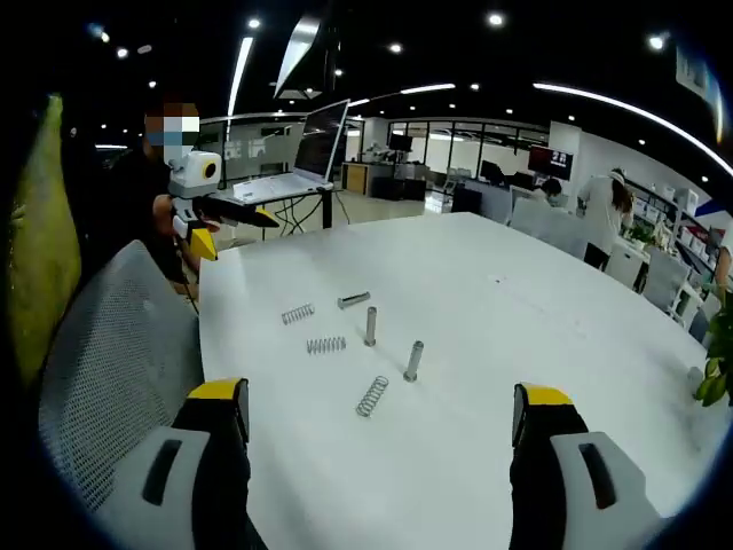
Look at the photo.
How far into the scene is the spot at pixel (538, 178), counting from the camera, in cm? From the lens, the spot at pixel (538, 178) is about 250.5 centimeters away.
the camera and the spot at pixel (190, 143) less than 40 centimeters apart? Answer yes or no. Yes.
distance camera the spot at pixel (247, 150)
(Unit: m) The camera is separated from the spot at pixel (247, 150) by 4.435 meters.
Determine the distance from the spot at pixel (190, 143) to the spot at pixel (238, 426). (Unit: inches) The 3D distance between the spot at pixel (190, 143) and the spot at pixel (238, 426) comes to 13.7 inches.
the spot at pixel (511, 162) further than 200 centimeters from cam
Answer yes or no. Yes.
